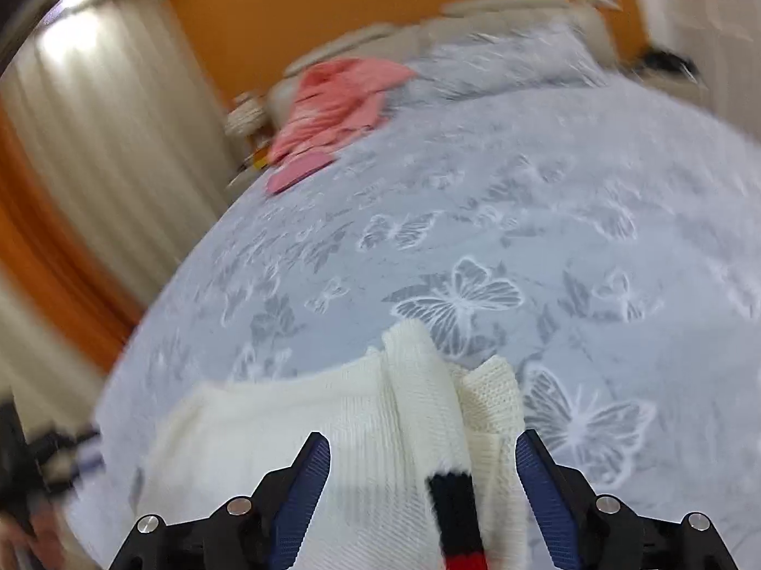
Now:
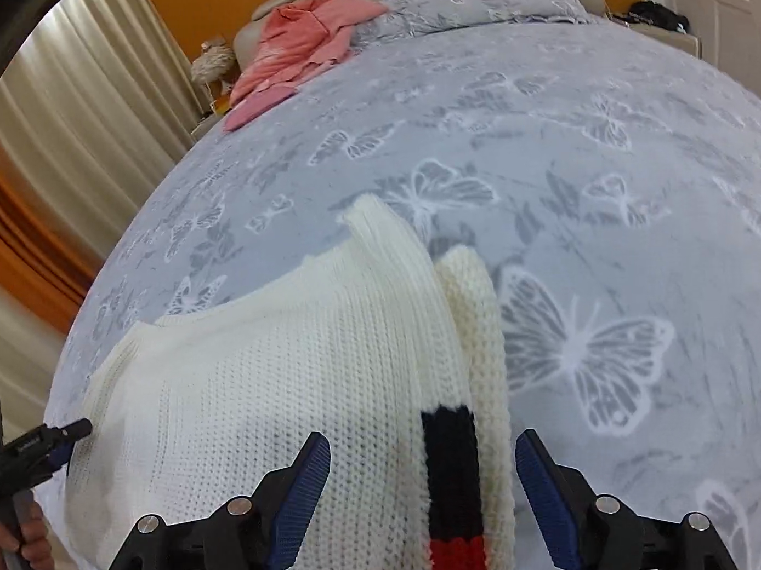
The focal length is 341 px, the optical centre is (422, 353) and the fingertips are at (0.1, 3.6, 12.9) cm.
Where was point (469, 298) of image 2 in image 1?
[500, 395]
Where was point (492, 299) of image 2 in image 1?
[517, 395]
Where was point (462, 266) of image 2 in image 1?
[495, 371]
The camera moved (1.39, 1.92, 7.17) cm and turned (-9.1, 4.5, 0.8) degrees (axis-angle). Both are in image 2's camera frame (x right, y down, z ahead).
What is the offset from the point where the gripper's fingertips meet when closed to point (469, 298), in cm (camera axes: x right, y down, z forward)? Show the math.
In image 1: (500, 395)
Lens distortion: small
With the camera's turn undone = (500, 395) rotated by (9.1, -4.5, -0.8) degrees = (472, 340)
Shift in y = 340 − 298 = 42 px
Pixels from centre = 340 − 353 = -13 px
Depth = (focal length × move down − pixels from centre × move ahead) / shift = (341 × 1.92 − (-13) × 7.17) / 42 = (654.72 − (-93.21)) / 42 = 747.93 / 42 = 17.8 cm
Right of the camera = (x − centre x) × depth / focal length = (469 − 422) × 17.8 / 341 = 2.5 cm
Down from the camera = (y − centre y) × depth / focal length = (298 − 353) × 17.8 / 341 = -2.9 cm
From the fingertips = (right, down, depth) − fingertips = (2.5, -2.9, 17.8) − (0.1, 3.6, 12.9) = (2.4, -6.5, 4.9) cm
If I closed now, would that point be between the fingertips? no
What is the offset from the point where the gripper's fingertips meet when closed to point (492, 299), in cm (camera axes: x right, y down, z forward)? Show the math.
In image 1: (517, 395)
Lens distortion: too large to triangulate
Depth ≈ 17.2 cm
Right of the camera = (x − centre x) × depth / focal length = (492 − 422) × 17.2 / 341 = 3.5 cm
Down from the camera = (y − centre y) × depth / focal length = (299 − 353) × 17.2 / 341 = -2.7 cm
From the fingertips = (right, down, depth) − fingertips = (3.5, -2.7, 17.2) − (0.1, 3.6, 12.9) = (3.4, -6.3, 4.3) cm
If I closed now, would that point be between the fingertips? no
